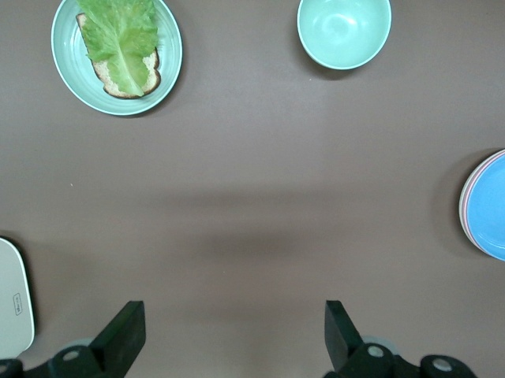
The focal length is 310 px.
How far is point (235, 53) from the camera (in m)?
0.490
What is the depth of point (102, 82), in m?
0.480
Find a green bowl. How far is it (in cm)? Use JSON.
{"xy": [342, 33], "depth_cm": 47.0}
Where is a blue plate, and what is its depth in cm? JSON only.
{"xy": [74, 66], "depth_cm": 47.7}
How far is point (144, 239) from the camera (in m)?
0.549
